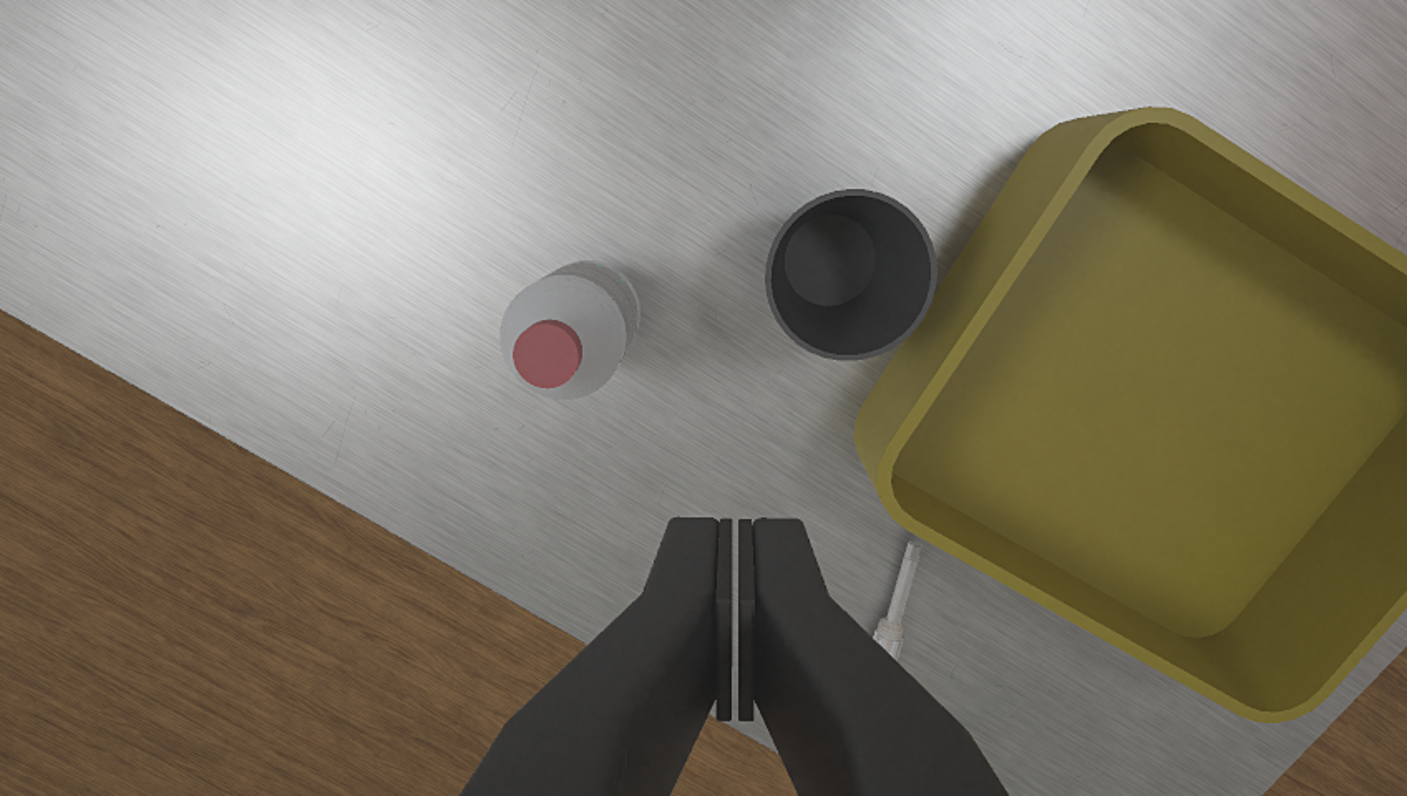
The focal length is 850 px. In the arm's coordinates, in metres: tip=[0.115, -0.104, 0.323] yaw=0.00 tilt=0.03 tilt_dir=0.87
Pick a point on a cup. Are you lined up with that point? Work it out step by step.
Cup: at (850, 274)
Spot straight below the gripper: (725, 291)
Error right in the picture ≈ 0.074 m
Error up in the picture ≈ 0.010 m
Picture right, in the arm's axes = (cos(yaw), sin(yaw)) = (cos(0.00), sin(0.00)) = (1.000, 0.000)
Picture up, in the arm's axes = (-sin(yaw), cos(yaw)) = (0.000, 1.000)
Move = error right × picture right + error up × picture up = 0.074 × (1.000, 0.000) + 0.010 × (0.000, 1.000) = (0.074, 0.010) m
New position = tip + move = (0.115, -0.104) + (0.074, 0.010) = (0.189, -0.094) m
Length of the move = √(0.074² + 0.010²) = 0.075 m
Lined up (within 0.02 m)? 0.075 ≥ 0.02, so no
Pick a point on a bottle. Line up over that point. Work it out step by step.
Bottle: at (569, 329)
Spot straight below the gripper: (725, 291)
Error right in the picture ≈ -0.073 m
Error up in the picture ≈ -0.001 m
Picture right, in the arm's axes = (cos(yaw), sin(yaw)) = (cos(0.00), sin(0.00)) = (1.000, 0.000)
Picture up, in the arm's axes = (-sin(yaw), cos(yaw)) = (0.000, 1.000)
Move = error right × picture right + error up × picture up = -0.073 × (1.000, 0.000) + (-0.001) × (0.000, 1.000) = (-0.073, -0.001) m
New position = tip + move = (0.115, -0.104) + (-0.073, -0.001) = (0.042, -0.105) m
Length of the move = √((-0.073)² + (-0.001)²) = 0.073 m
Already lined up (within 0.02 m)? 0.073 ≥ 0.02, so no
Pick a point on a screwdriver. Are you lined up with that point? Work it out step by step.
Screwdriver: at (893, 622)
Spot straight below the gripper: (725, 291)
Error right in the picture ≈ 0.109 m
Error up in the picture ≈ -0.213 m
Picture right, in the arm's axes = (cos(yaw), sin(yaw)) = (cos(0.00), sin(0.00)) = (1.000, 0.000)
Picture up, in the arm's axes = (-sin(yaw), cos(yaw)) = (0.000, 1.000)
Move = error right × picture right + error up × picture up = 0.109 × (1.000, 0.000) + (-0.213) × (0.000, 1.000) = (0.109, -0.213) m
New position = tip + move = (0.115, -0.104) + (0.109, -0.213) = (0.224, -0.317) m
Length of the move = √(0.109² + (-0.213)²) = 0.239 m
Lined up (within 0.02 m)? 0.239 ≥ 0.02, so no
